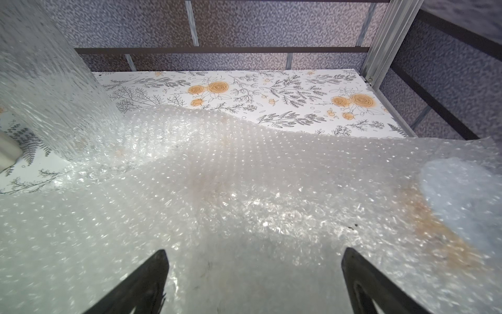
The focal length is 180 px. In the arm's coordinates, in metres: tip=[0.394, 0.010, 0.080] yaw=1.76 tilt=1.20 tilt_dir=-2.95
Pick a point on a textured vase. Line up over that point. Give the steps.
Textured vase: pixel (49, 89)
Going straight down, the gripper lands at: (254, 282)
Error right in the image ≈ -0.201 m
Error up in the image ≈ 0.131 m
Image right, in the arm's axes = (cos(yaw), sin(yaw)) = (cos(1.76), sin(1.76)) = (-0.188, 0.982)
Image up, in the arm's axes = (-sin(yaw), cos(yaw)) = (-0.982, -0.188)
Move = error right × image right + error up × image up = -0.201 × (-0.188, 0.982) + 0.131 × (-0.982, -0.188) = (-0.091, -0.222) m
New position = tip + move = (0.394, 0.010) + (-0.091, -0.222) = (0.303, -0.212) m
Distance to move = √((-0.091)² + (-0.222)²) = 0.240 m
Already lined up (within 0.02 m)? 0.240 ≥ 0.02, so no
